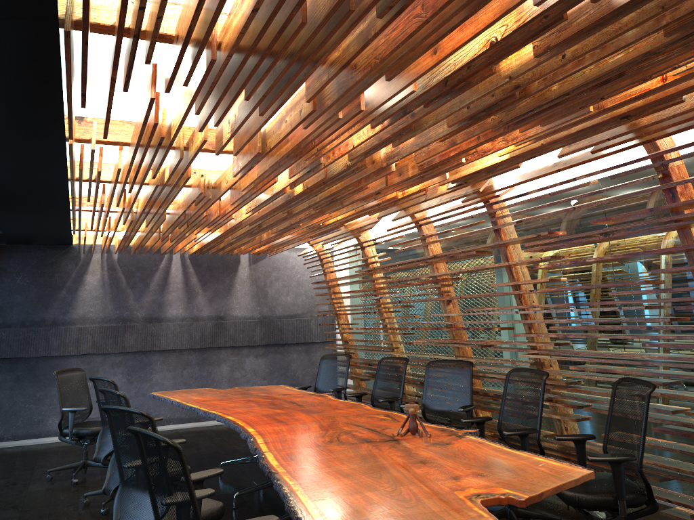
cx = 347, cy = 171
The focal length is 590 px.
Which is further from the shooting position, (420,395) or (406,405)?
(420,395)

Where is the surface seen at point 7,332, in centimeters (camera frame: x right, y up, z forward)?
(-533, -253, 933)

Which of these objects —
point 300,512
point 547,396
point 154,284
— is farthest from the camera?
point 154,284

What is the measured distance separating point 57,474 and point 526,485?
634 cm

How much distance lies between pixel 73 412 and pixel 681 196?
6703 millimetres

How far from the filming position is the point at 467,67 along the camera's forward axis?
3036 millimetres

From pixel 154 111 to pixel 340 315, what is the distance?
6300 millimetres

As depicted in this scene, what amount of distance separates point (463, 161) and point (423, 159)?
35 centimetres

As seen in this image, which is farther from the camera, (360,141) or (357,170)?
(357,170)

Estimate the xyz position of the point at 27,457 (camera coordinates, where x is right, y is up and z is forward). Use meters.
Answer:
(-4.42, -3.96, 8.21)

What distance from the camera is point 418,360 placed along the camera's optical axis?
738 centimetres

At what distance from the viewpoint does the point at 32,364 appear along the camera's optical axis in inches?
369

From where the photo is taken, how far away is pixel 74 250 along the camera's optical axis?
1001 centimetres

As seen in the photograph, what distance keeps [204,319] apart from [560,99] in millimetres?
8630

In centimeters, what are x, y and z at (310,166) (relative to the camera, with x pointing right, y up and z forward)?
(-30, 4, 490)

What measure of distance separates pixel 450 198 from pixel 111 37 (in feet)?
11.8

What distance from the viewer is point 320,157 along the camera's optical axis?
4.53 m

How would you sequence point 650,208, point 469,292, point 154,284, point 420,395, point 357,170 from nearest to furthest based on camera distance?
point 650,208, point 357,170, point 420,395, point 469,292, point 154,284

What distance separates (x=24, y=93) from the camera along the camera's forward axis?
3.44 meters

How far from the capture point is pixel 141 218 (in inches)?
284

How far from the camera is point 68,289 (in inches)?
387

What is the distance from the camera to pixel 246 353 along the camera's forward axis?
35.3 feet

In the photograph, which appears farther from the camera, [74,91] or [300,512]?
[74,91]
